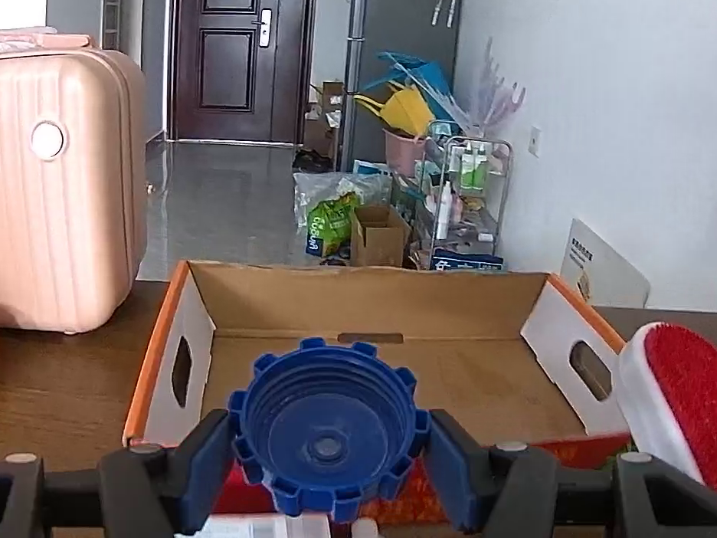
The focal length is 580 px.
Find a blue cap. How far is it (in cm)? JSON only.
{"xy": [327, 427], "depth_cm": 15.2}
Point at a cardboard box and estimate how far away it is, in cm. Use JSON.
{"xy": [378, 230], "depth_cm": 221.9}
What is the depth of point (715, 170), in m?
0.881
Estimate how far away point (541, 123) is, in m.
1.721
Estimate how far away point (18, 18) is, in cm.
214.1
